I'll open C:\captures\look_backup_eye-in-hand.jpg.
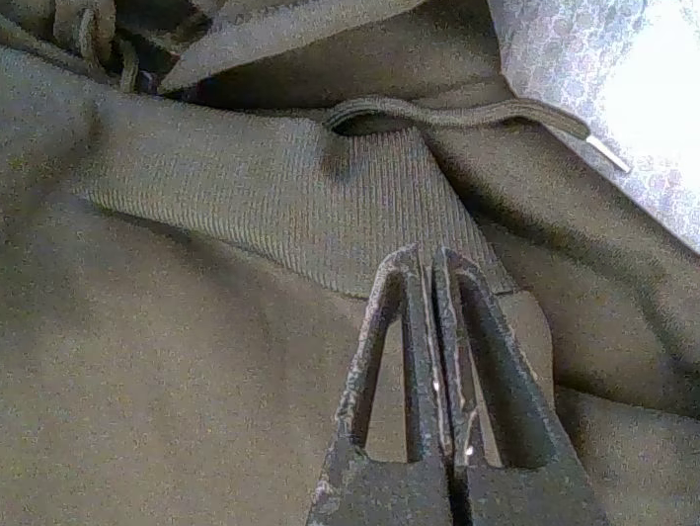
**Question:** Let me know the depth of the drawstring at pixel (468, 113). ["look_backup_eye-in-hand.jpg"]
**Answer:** 215 mm

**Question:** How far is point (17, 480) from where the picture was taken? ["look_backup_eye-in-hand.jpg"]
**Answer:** 260 mm

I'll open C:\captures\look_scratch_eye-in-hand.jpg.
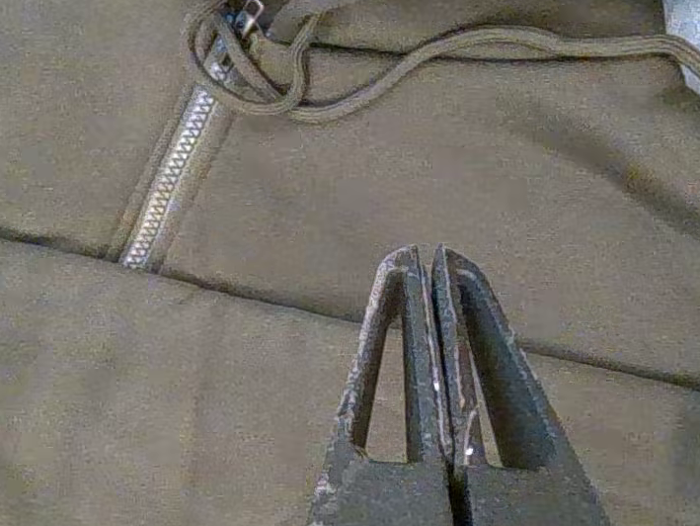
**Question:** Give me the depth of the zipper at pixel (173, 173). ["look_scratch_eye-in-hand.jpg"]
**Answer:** 251 mm

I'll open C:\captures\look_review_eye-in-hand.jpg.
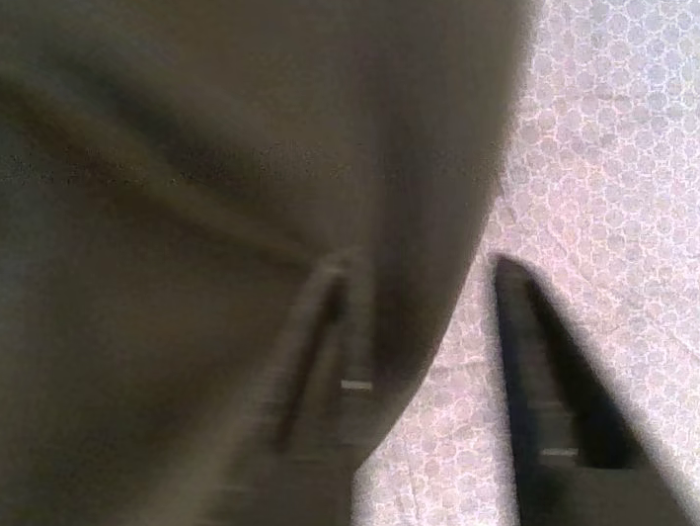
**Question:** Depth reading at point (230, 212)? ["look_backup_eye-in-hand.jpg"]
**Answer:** 208 mm

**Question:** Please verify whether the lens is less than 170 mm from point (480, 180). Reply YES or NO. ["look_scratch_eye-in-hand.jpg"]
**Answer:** NO

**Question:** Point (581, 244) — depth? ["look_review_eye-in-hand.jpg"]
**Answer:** 254 mm

